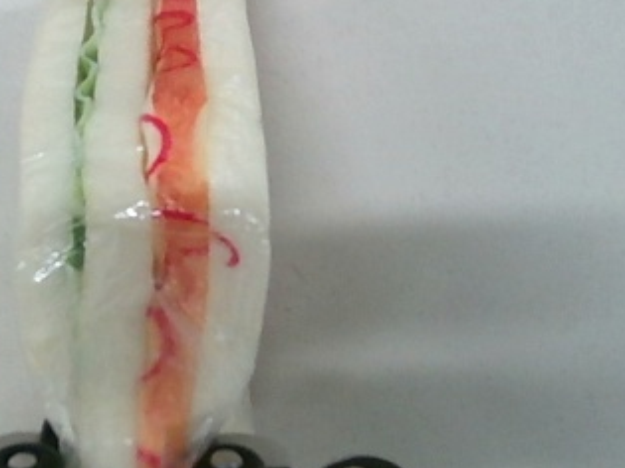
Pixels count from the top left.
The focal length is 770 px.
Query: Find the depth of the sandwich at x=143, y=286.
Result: about 5.2 in
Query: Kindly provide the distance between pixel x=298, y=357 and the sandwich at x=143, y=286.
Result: about 4.2 in
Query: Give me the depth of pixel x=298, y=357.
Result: about 9.2 in
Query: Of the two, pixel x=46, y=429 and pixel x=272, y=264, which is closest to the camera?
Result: pixel x=46, y=429
